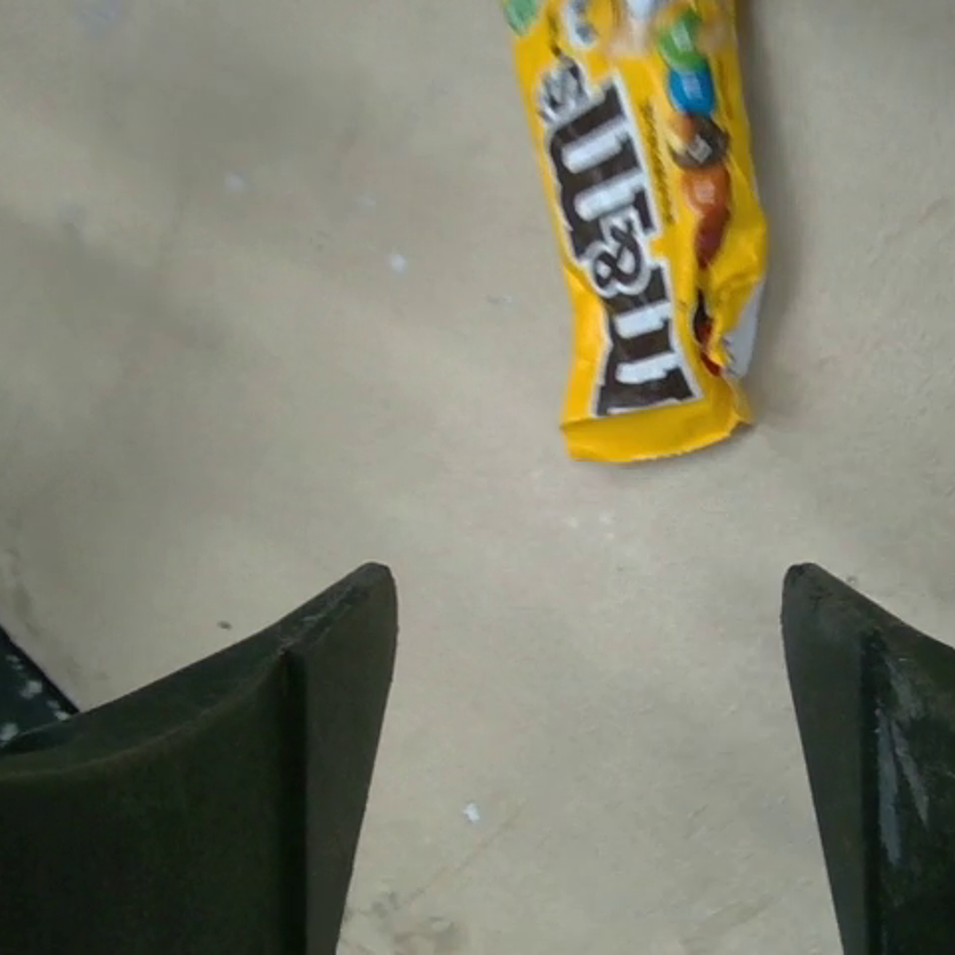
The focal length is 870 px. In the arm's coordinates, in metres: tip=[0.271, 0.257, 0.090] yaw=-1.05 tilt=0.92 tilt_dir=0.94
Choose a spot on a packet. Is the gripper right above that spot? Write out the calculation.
Packet: pixel (627, 78)
Going straight down, the gripper lands at: (732, 533)
Gap right in the picture ≈ -0.013 m
Gap up in the picture ≈ 0.100 m
Picture right, in the arm's axes = (cos(yaw), sin(yaw)) = (cos(-1.05), sin(-1.05)) = (0.498, -0.867)
Picture up, in the arm's axes = (-sin(yaw), cos(yaw)) = (0.867, 0.498)
Move = gap right × picture right + gap up × picture up = -0.013 × (0.498, -0.867) + 0.100 × (0.867, 0.498) = (0.080, 0.061) m
New position = tip + move = (0.271, 0.257) + (0.080, 0.061) = (0.351, 0.318) m
Length of the move = √(0.080² + 0.061²) = 0.101 m
Lined up (within 0.02 m)? 0.101 ≥ 0.02, so no
